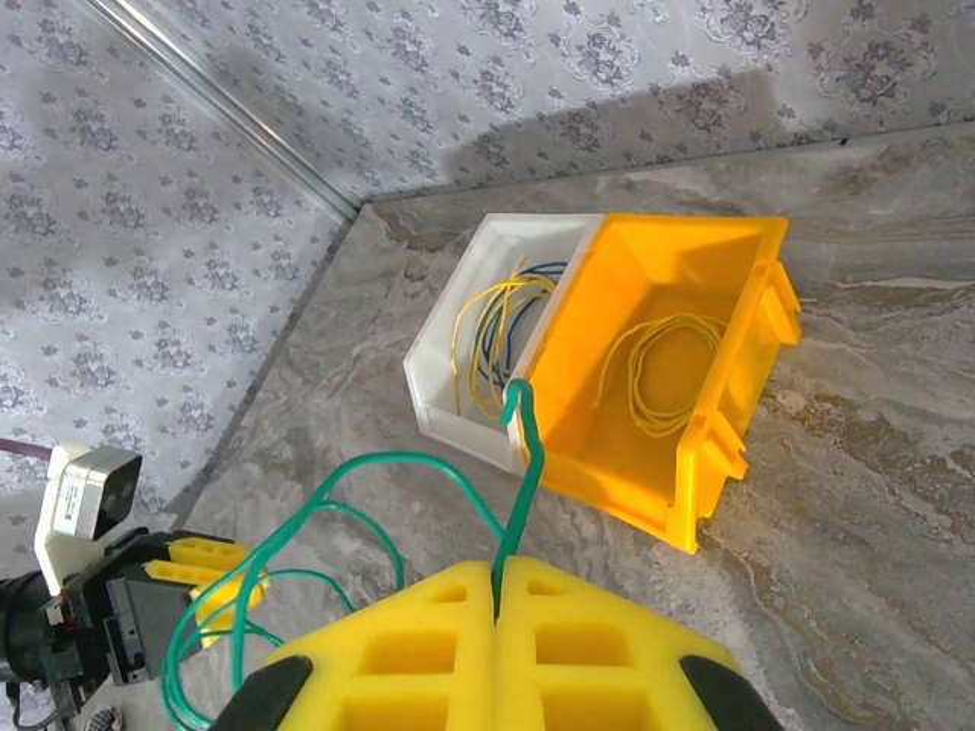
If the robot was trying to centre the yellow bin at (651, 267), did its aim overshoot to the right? No
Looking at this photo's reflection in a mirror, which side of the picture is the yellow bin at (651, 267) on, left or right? Left
